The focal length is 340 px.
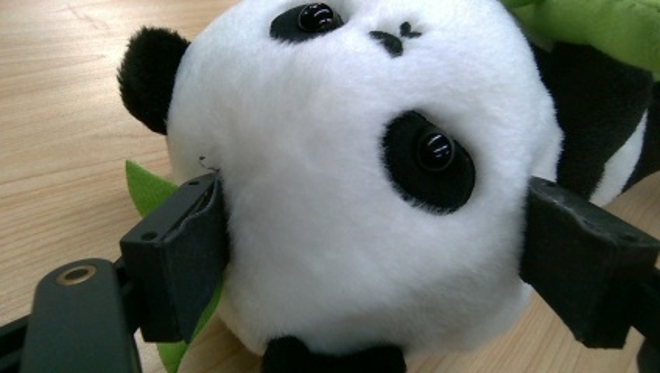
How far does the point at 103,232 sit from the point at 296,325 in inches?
3.89

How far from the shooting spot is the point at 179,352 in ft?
0.282

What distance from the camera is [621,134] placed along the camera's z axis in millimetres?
101

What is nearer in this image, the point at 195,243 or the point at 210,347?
the point at 195,243

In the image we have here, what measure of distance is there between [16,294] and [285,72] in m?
0.117

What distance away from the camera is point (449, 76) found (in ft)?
0.239

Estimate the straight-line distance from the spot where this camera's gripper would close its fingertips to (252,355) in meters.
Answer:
0.071

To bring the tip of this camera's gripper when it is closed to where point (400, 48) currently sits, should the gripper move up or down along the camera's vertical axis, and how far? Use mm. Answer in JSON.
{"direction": "up", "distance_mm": 32}

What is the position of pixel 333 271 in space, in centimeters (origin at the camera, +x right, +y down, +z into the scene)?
(0.1, 2.1, 8.3)

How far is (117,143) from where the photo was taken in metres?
0.158

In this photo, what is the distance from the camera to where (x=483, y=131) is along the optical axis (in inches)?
2.91

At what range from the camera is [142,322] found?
0.068 metres

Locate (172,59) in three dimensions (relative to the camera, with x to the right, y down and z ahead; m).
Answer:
(-0.044, -0.036, 0.094)

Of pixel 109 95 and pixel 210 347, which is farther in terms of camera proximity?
pixel 109 95

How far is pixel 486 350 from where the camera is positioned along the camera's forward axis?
14.9cm

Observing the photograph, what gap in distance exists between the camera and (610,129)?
99mm

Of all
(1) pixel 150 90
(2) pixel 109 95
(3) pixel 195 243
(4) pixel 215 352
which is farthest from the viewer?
(2) pixel 109 95

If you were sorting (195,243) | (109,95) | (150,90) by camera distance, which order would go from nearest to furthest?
(195,243) < (150,90) < (109,95)

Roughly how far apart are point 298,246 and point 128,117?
140 mm

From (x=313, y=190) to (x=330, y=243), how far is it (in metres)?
0.015

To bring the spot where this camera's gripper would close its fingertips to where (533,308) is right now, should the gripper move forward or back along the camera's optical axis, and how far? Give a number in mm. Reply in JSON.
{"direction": "forward", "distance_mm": 57}

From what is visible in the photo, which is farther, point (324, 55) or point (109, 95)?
point (109, 95)

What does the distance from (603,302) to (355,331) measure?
0.049 meters

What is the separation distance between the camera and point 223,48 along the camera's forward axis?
8.7cm

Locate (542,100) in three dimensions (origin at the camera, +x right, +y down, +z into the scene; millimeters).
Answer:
(51, -21, 80)

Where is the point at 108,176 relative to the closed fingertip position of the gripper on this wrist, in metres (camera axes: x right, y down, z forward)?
(-0.107, -0.006, 0.035)

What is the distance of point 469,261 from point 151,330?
70mm
